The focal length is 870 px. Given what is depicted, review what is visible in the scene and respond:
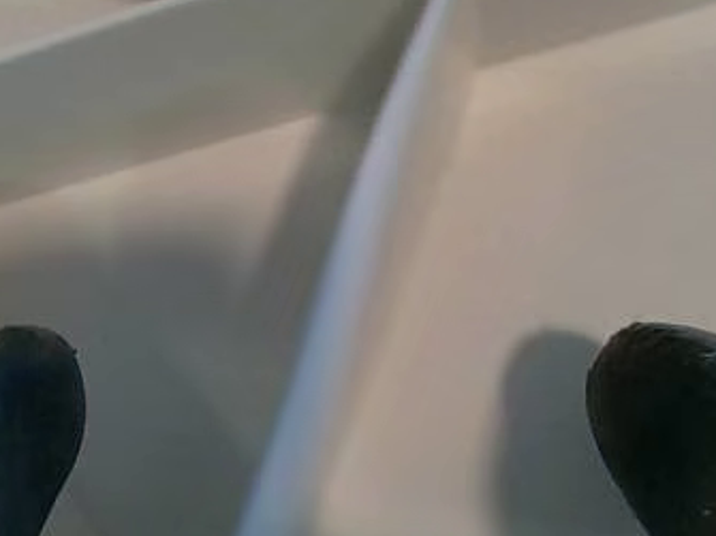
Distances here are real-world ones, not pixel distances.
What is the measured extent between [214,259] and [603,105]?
0.058 meters

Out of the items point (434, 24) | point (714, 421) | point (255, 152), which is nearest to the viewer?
point (714, 421)

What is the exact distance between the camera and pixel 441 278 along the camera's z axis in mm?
119

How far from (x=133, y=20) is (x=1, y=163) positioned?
3.8cm

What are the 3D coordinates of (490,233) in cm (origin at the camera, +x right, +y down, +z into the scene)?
(1.8, -0.4, 11.9)

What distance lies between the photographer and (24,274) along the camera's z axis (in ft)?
0.433

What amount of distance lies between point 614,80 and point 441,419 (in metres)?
0.052

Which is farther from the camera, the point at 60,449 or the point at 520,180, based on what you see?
the point at 520,180

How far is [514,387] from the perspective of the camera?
0.114 meters

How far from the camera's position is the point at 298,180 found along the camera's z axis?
0.125 m

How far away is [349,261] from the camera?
108 mm

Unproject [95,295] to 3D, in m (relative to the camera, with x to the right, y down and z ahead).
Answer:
(-0.040, 0.004, 0.129)

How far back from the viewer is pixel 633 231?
0.119 meters

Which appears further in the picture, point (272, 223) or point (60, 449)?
point (272, 223)

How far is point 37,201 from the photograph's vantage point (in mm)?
135

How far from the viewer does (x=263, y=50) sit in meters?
0.112

